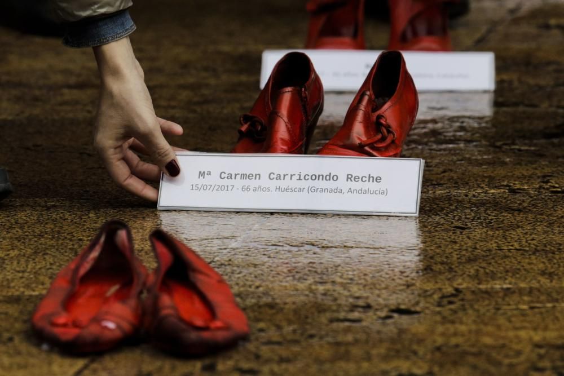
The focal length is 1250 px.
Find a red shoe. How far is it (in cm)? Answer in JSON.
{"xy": [95, 296], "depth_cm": 121.9}
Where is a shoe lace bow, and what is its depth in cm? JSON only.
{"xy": [381, 132], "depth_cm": 148.6}
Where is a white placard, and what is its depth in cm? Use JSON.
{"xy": [293, 184], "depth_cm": 146.6}
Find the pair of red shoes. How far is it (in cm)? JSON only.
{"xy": [123, 308], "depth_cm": 116.6}
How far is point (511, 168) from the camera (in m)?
1.650
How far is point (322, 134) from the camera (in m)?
1.834
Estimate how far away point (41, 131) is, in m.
1.884
